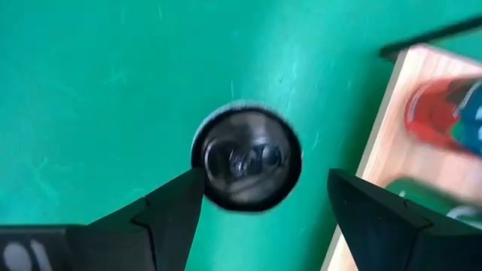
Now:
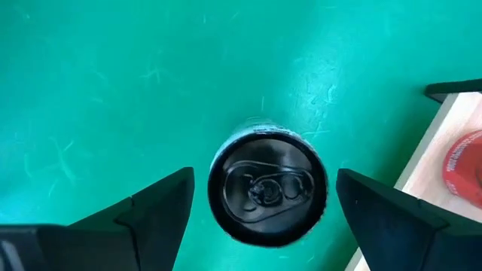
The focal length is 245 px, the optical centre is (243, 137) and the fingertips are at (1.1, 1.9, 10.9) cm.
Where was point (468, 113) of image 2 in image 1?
[417, 67]
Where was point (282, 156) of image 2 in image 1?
[257, 129]
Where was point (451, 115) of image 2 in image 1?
[404, 71]
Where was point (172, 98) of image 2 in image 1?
[141, 99]
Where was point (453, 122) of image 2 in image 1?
[406, 77]
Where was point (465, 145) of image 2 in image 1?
[419, 96]
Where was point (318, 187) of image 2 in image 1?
[293, 154]
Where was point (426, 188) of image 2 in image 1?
[393, 141]
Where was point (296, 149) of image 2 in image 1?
[270, 120]
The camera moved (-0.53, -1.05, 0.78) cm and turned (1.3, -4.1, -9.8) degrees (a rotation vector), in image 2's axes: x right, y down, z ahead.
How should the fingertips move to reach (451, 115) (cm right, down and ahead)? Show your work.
Match in image 1: (404, 71)
Lens distortion: small, but there's too little parallax to triangulate reliably
Depth by eye: about 21.1 cm
Right of the camera: about 18.2 cm
Down from the camera: about -1.9 cm
Offset = (right, down, depth) - fingertips = (18.2, -1.9, 21.1) - (1.1, 1.9, 10.9) = (17.1, -3.8, 10.2) cm
If I closed now, would that point be between the fingertips? no
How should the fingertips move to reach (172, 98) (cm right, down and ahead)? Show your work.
Match in image 1: (141, 99)
Lens distortion: small
Without the rotation = (141, 99) rotated by (-1.3, 4.1, 9.8) degrees = (168, 91)
Shift in y = 91 - 98 = -7 px, too small to triangulate
Depth by eye: about 25.9 cm
Right of the camera = (x - centre x) * depth / focal length = (172 - 243) * 25.9 / 245 = -7.5 cm
Down from the camera = (y - centre y) * depth / focal length = (98 - 137) * 25.9 / 245 = -4.1 cm
Offset = (right, down, depth) - fingertips = (-7.5, -4.1, 25.9) - (1.1, 1.9, 10.9) = (-8.6, -6.0, 15.0) cm
If I closed now, would that point be between the fingertips? no
